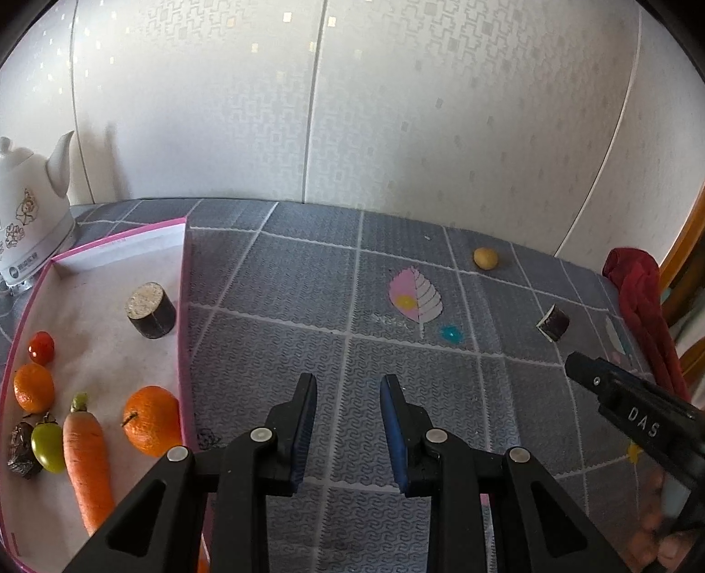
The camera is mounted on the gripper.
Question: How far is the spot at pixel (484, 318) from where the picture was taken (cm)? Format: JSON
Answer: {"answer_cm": 23.9}

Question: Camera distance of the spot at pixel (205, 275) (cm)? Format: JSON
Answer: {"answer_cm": 22.6}

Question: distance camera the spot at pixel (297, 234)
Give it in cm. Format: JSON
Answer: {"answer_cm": 28.6}

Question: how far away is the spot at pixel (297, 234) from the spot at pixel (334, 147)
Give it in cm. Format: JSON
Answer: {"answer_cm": 11.4}

